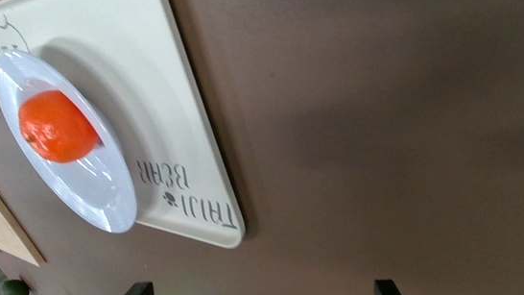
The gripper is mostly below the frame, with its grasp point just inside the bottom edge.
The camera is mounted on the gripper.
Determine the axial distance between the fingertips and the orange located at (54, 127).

19.9 centimeters or so.

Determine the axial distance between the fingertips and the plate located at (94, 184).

29.9 centimeters or so.

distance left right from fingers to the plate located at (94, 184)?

Should be 23.1 centimeters to the left.

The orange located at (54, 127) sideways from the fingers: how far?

Close to 21.3 centimeters to the left.

